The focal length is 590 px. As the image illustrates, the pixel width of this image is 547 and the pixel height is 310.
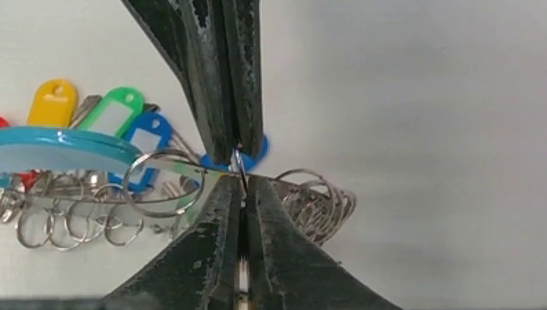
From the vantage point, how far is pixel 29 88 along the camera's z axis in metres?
0.32

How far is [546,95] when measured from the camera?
36.2 cm

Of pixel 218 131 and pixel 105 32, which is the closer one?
pixel 218 131

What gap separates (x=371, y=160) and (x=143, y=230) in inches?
5.06

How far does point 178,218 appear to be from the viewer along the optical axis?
30.1cm

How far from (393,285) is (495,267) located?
2.23 inches

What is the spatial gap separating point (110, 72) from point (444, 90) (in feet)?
0.64

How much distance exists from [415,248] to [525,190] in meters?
0.07

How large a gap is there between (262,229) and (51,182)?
0.22 meters

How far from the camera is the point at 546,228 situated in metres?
0.33

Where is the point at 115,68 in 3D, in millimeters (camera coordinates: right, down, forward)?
(-91, -50, 332)

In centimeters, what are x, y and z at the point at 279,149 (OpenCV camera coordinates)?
(0.3, -0.3, 32.7)

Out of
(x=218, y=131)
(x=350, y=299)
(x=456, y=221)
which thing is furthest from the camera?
(x=456, y=221)

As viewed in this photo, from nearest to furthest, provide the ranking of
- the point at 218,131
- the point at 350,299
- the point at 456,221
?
the point at 350,299
the point at 218,131
the point at 456,221

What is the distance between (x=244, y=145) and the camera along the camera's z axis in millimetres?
148

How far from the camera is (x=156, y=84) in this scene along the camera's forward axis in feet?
1.09

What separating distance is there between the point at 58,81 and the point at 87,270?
0.346ft

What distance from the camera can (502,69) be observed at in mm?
365

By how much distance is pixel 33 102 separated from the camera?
12.42 inches

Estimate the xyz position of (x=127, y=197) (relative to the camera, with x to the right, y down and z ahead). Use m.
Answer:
(-0.073, 0.021, 0.295)

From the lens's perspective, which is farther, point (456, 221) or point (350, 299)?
point (456, 221)

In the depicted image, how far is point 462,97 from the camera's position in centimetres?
35.4
